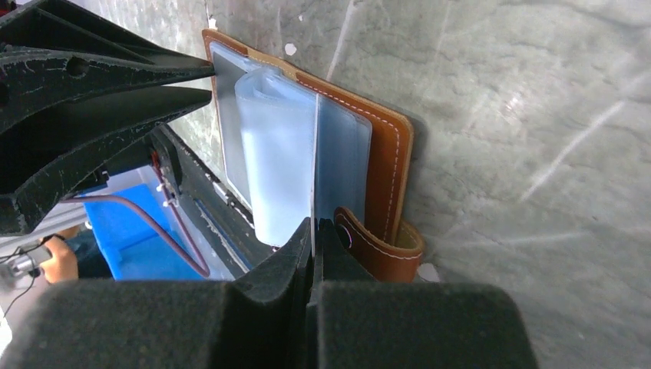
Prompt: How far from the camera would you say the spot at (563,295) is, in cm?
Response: About 8.6 cm.

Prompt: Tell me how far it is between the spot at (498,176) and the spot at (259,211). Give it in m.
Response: About 0.118 m apart.

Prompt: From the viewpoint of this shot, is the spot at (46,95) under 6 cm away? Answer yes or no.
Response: no

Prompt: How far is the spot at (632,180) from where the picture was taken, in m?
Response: I'd estimate 0.067 m.

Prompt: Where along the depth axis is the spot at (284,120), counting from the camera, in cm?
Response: It's about 14.1 cm away.

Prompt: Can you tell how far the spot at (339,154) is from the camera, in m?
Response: It's about 0.128 m away.

